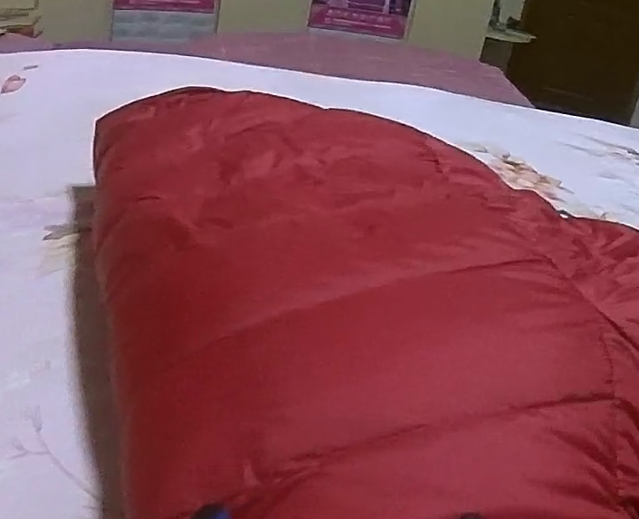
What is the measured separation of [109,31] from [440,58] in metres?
1.17

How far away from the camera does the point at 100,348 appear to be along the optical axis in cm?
26.7

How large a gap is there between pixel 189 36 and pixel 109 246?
2.33 metres

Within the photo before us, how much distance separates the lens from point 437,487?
0.448 feet

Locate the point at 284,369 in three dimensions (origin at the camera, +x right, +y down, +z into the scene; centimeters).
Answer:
(-0.9, 2.8, 17.7)

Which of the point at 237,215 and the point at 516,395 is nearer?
the point at 516,395

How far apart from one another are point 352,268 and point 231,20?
7.848 ft

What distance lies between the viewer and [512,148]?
634mm

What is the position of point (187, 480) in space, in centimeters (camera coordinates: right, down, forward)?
(-3.1, 5.1, 15.3)

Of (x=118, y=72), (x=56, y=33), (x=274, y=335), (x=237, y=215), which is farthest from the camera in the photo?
(x=56, y=33)

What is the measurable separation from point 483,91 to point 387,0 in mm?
822

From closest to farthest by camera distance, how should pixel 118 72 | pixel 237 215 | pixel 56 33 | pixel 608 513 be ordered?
pixel 608 513 → pixel 237 215 → pixel 118 72 → pixel 56 33

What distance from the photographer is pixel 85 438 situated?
222mm

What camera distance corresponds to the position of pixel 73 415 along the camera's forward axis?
23.2cm

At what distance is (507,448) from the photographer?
14.6 cm

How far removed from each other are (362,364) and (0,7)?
251.8 centimetres

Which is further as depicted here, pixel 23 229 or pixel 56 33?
pixel 56 33

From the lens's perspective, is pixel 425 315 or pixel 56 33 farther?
pixel 56 33

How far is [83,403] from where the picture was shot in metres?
0.24

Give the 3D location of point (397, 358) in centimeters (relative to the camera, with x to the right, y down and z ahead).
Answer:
(2.0, 2.6, 17.7)

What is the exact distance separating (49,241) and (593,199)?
0.44 metres

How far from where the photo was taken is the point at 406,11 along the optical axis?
2.51 metres

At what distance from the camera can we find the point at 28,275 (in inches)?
12.07
